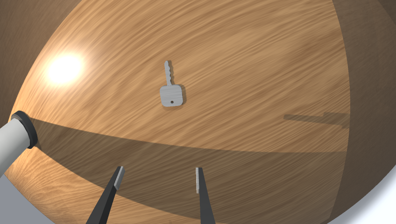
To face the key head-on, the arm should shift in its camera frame up.
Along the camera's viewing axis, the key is 0.20m out.
